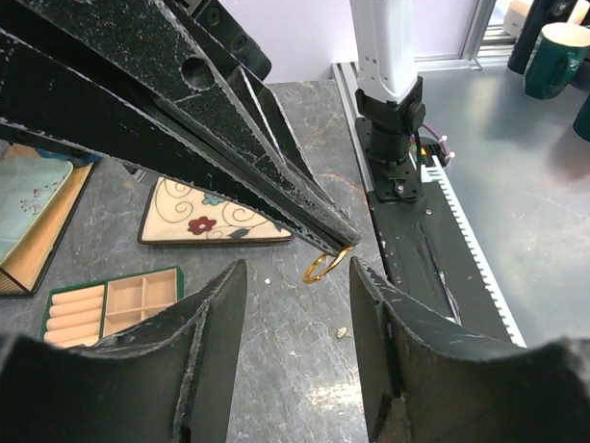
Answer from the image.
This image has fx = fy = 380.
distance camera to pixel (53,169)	57.9 cm
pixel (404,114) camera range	49.5 cm
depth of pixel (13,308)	46.7 cm
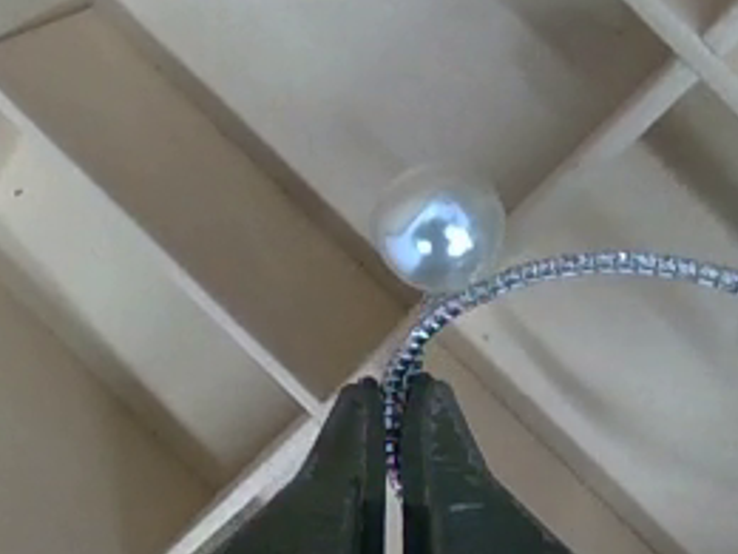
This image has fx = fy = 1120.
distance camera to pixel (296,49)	18.0 cm
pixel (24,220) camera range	22.7 cm
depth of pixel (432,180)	13.1 cm
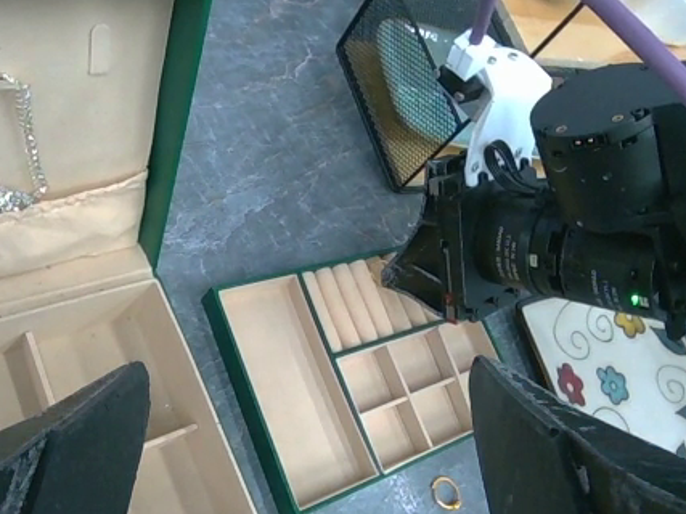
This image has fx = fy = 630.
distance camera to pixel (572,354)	55.9 cm
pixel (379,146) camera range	56.2 cm
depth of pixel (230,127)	50.0 cm
